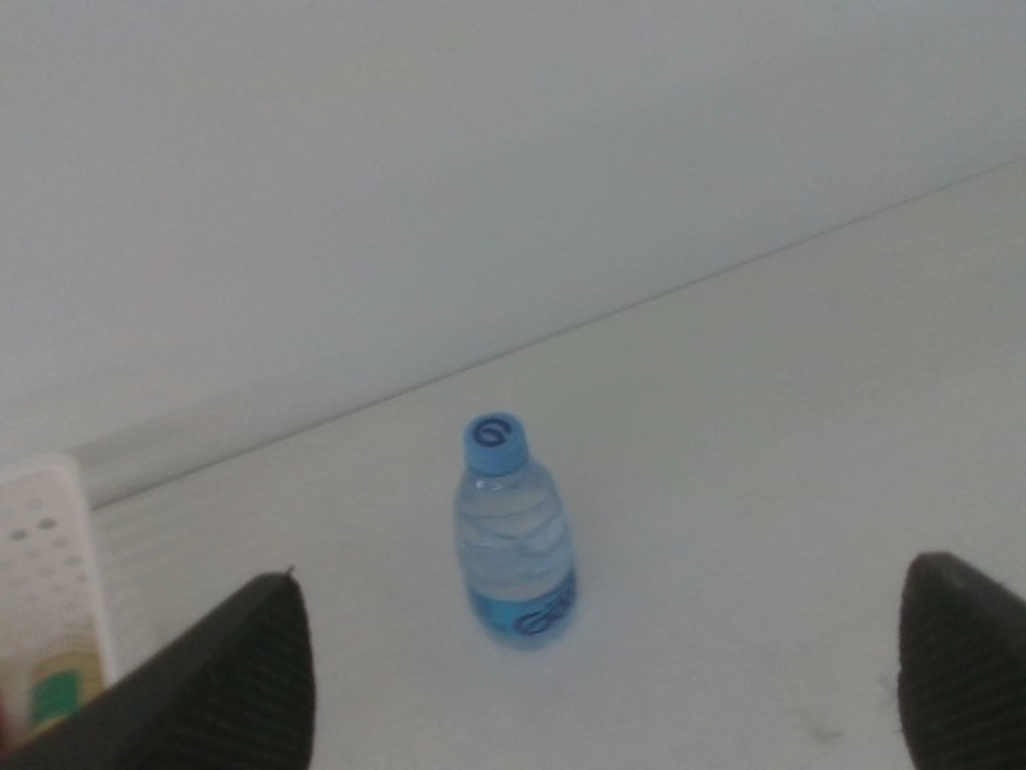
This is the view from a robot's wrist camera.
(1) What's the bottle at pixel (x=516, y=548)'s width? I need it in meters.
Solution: around 0.060 meters
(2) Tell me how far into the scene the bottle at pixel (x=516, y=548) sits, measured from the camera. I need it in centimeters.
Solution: around 50.6 centimeters
